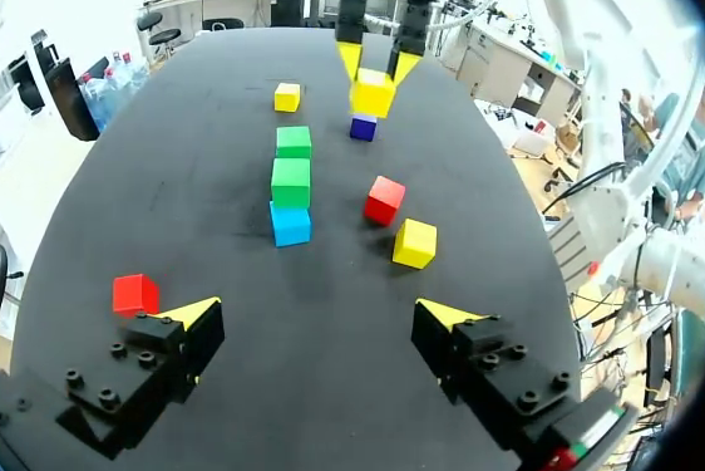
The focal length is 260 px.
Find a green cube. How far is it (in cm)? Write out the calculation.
Position in the image: (289, 172)
Opposite edges: (291, 158), (291, 207)
Size in the image = 207 - 158 = 49 px
Actual size ~ 4.0 cm
Distance = focal length * actual size / size in the image = 260 * 4.0 / 49 = 21.2 cm
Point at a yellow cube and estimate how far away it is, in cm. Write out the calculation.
Position in the image: (414, 245)
Opposite edges: (410, 265), (422, 222)
Size in the image = sqrt((422 - 410)**2 + (265 - 222)**2) = 45 px
Actual size ~ 3.9 cm
Distance = focal length * actual size / size in the image = 260 * 3.9 / 45 = 22.5 cm
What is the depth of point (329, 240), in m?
0.241
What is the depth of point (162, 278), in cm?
20.4
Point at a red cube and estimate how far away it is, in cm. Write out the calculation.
Position in the image: (386, 194)
Opposite edges: (375, 220), (392, 181)
Size in the image = sqrt((392 - 375)**2 + (220 - 181)**2) = 43 px
Actual size ~ 4.1 cm
Distance = focal length * actual size / size in the image = 260 * 4.1 / 43 = 24.8 cm
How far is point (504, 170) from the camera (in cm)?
32.6
